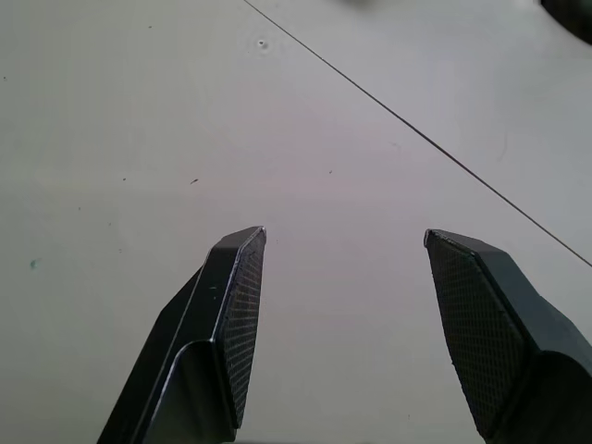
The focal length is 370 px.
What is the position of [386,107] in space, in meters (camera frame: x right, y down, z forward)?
(0.063, -0.076, 0.243)

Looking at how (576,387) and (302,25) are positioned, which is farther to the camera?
(302,25)

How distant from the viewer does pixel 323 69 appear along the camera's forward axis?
253 mm

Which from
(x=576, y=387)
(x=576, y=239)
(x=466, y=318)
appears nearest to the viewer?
(x=576, y=387)

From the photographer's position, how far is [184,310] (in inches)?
2.55

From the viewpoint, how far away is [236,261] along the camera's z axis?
74 millimetres

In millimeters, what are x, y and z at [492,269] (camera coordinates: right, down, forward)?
(39, 9, 70)

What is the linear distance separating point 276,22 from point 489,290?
0.871ft

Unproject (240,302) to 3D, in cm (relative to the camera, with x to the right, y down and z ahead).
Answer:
(-1.0, 1.6, 7.2)

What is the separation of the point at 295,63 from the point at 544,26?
9.21 inches

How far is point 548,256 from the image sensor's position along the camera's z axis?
0.665 ft

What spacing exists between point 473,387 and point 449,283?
0.023 metres

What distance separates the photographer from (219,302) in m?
0.065

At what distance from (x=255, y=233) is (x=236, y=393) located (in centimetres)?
3.7

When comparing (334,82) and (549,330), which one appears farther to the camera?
(334,82)

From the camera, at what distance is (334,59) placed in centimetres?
25.7

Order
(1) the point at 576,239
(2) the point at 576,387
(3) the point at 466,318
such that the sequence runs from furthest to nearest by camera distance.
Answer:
(1) the point at 576,239
(3) the point at 466,318
(2) the point at 576,387

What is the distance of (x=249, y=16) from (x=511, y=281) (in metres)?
0.275

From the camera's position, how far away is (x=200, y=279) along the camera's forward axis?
7.0cm

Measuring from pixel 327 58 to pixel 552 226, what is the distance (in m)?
0.180

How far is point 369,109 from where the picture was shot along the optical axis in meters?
0.240

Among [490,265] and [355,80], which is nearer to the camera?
[490,265]

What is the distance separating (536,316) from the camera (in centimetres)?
6.1
